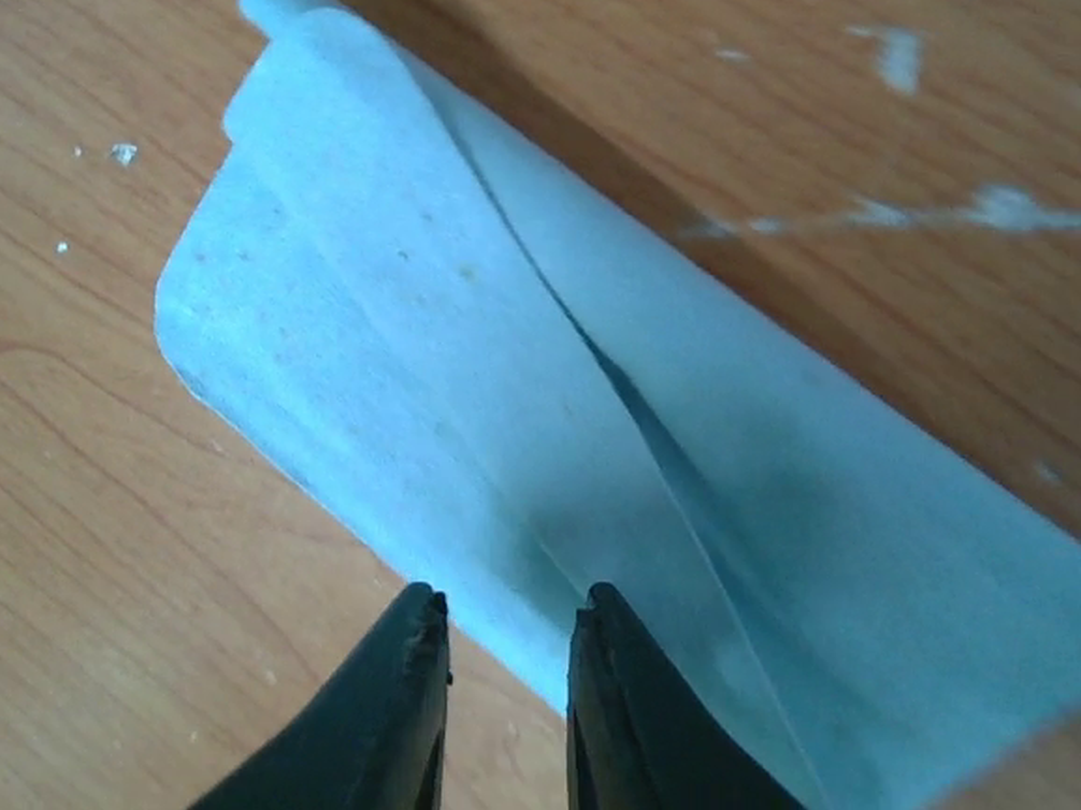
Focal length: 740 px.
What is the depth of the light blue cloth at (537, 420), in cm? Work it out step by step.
Physical size ≈ 13.4 cm
Edges: (214, 183), (995, 756)
Size in pixels = √((995 - 214)² + (756 - 183)²) = 969 px
Depth = focal length · physical size / size in pixels = 740 · 13.4 / 969 = 10.2 cm
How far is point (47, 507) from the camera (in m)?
0.14
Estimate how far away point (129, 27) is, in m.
0.11
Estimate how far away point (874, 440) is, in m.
0.09
